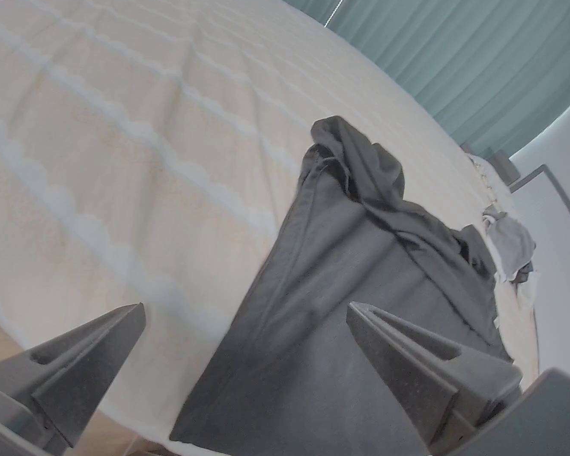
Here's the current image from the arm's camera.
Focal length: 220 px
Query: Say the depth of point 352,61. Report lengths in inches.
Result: 26 in
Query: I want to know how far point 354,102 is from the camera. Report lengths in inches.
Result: 15 in
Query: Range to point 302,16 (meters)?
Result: 0.77 m
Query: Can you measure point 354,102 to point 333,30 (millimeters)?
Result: 1314 mm
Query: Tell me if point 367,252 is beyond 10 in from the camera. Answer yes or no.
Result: no
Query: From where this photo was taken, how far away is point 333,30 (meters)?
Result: 1.14 m
